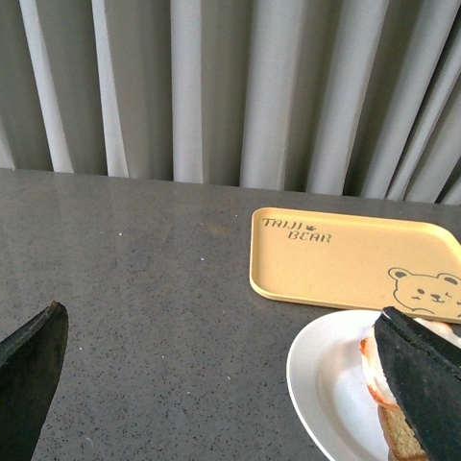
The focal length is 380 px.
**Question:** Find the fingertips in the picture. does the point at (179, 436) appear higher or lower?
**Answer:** lower

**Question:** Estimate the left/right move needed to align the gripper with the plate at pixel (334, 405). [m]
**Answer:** right 0.128

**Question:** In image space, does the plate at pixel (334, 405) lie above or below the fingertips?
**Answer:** below

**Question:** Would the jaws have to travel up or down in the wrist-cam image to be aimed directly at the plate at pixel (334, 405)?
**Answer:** down

